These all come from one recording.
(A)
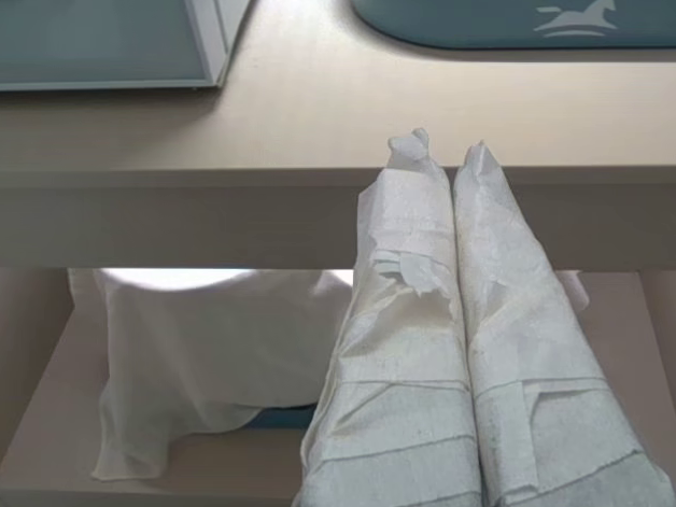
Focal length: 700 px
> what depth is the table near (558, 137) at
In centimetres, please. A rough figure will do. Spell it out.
Forty-three centimetres.
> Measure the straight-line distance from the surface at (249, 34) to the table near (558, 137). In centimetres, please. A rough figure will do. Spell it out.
Twenty-six centimetres.
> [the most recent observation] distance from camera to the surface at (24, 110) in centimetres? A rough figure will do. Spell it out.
Fifty centimetres.
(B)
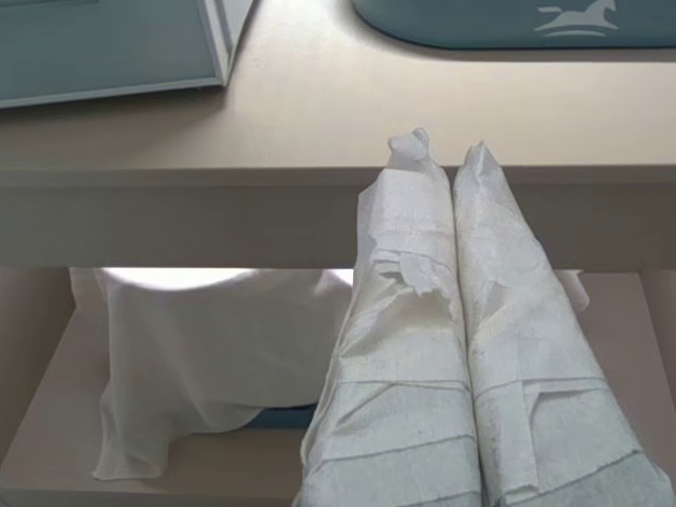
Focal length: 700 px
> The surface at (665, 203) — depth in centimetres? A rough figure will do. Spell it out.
Forty-three centimetres.
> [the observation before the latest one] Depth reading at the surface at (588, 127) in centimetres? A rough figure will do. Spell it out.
Forty-three centimetres.
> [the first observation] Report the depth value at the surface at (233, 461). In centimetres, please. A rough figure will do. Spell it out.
Eighty-five centimetres.
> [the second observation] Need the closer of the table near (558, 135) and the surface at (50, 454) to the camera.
The table near (558, 135).
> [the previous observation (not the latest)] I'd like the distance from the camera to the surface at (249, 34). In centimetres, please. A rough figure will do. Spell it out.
Fifty-four centimetres.
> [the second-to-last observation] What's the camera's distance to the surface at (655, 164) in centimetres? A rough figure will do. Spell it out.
Forty centimetres.
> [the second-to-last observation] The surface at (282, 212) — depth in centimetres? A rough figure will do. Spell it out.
Forty-six centimetres.
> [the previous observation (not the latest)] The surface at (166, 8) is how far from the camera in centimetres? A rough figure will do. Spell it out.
Forty-four centimetres.
